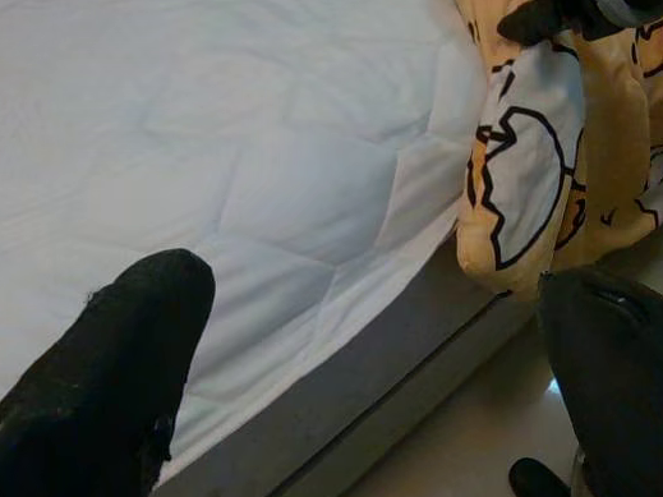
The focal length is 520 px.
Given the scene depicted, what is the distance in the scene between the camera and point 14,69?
0.494 metres

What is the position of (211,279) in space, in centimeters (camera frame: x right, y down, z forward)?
(-2.3, 0.6, 9.8)

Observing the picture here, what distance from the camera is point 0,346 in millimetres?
333

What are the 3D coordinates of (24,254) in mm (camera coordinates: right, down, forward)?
(-217, 4, 366)

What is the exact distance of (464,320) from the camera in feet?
1.945

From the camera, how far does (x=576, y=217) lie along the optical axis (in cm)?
48.6

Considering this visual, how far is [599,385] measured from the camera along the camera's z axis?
7.8cm

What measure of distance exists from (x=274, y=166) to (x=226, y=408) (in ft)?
0.581

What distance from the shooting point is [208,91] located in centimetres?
44.1

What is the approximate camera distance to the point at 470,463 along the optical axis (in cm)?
82.9

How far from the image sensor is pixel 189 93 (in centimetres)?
44.1

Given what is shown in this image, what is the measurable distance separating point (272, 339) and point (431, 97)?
0.229 meters

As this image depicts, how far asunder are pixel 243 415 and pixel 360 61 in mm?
299

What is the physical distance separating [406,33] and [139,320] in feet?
1.444

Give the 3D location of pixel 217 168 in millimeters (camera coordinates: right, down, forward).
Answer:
(-86, -61, 393)

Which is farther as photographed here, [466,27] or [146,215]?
[466,27]

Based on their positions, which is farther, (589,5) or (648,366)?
(589,5)

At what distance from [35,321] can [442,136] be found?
0.322 meters

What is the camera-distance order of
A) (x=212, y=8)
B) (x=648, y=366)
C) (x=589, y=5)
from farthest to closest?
(x=212, y=8) → (x=589, y=5) → (x=648, y=366)

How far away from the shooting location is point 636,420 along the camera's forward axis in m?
0.070

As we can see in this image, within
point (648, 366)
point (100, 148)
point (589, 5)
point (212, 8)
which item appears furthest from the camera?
point (212, 8)

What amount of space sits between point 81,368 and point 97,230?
1.114 feet
